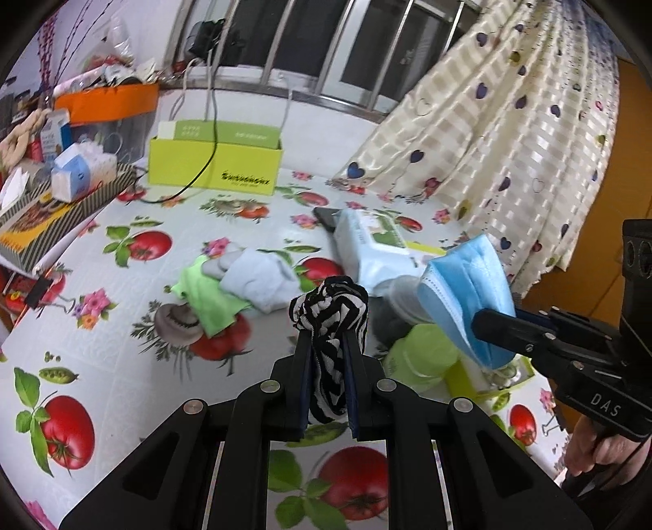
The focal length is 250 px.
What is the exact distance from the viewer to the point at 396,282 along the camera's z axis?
0.256 meters

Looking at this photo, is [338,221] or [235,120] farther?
[235,120]

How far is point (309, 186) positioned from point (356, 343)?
531 mm

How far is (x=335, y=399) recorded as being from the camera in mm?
104

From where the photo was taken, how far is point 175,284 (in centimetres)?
24.2

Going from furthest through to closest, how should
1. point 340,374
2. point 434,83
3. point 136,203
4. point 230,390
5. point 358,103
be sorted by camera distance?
point 358,103 → point 434,83 → point 136,203 → point 230,390 → point 340,374

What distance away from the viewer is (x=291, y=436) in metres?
0.066

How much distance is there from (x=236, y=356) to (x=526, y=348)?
0.217 m

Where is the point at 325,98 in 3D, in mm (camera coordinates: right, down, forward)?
(3, -441, 519)

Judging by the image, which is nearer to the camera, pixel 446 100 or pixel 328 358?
pixel 328 358

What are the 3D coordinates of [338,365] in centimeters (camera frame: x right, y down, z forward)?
(0.6, 4.0, 10.6)

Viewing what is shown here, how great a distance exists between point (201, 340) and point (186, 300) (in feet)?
0.170

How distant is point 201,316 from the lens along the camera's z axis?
190 mm

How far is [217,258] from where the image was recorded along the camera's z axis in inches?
9.39

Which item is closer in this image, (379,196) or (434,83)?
(434,83)

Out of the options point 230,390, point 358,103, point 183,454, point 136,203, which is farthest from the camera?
point 358,103

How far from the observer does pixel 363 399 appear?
2.90 inches

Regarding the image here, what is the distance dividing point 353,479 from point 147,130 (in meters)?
0.812

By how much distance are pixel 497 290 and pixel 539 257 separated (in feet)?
3.194

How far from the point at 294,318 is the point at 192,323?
14.3 centimetres

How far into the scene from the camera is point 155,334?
19.0 centimetres

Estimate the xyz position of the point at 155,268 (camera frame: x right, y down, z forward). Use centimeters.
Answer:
(-20.0, -0.7, 24.8)

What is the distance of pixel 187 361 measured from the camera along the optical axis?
0.184 m
